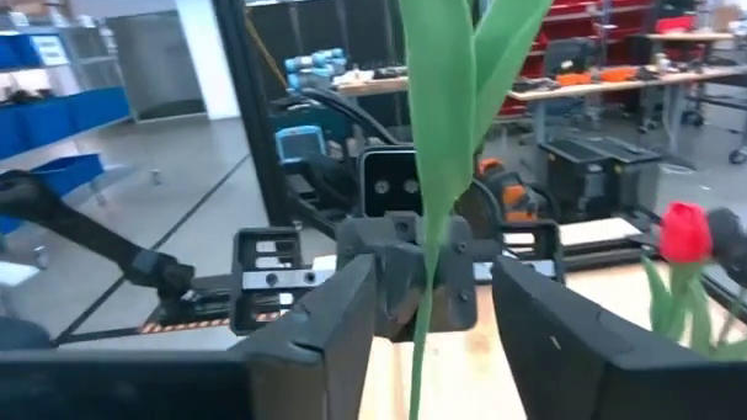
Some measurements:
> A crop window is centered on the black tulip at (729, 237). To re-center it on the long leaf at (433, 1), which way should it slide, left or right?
left
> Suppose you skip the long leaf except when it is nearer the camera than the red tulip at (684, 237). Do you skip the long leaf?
no
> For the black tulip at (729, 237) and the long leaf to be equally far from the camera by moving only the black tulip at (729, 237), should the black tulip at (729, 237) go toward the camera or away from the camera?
toward the camera
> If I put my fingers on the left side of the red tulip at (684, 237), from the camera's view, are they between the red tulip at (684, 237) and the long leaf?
yes
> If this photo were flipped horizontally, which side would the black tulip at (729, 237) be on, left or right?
left
